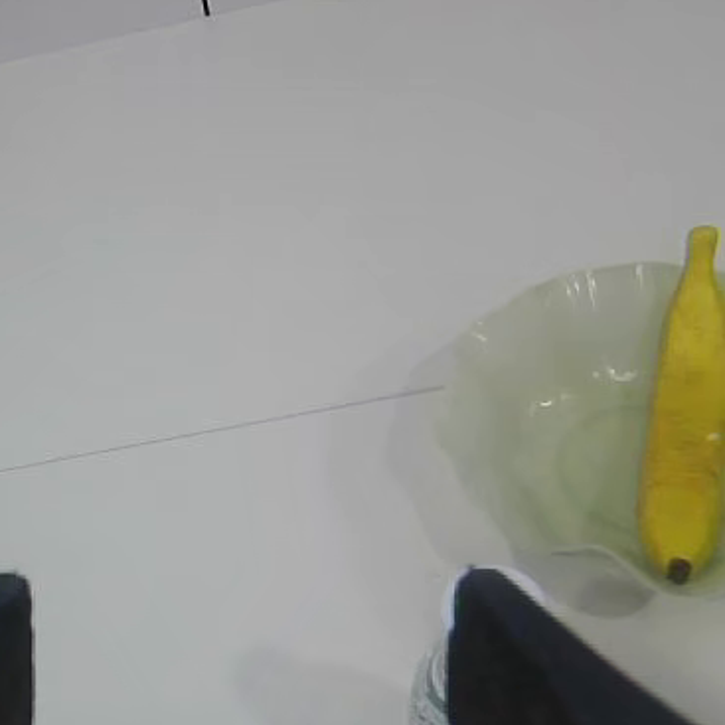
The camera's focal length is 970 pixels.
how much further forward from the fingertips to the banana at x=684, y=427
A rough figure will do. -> Along where the gripper points, the separation between its tips and the banana at x=684, y=427 is 35 cm.
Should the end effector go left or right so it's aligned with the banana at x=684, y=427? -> In the photo, the banana at x=684, y=427 is found to the right of the gripper.
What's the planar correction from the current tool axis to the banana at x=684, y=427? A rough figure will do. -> In the gripper's own frame, pointing the fingers straight at the banana at x=684, y=427 calls for a shift of 23 cm to the right and 12 cm down.
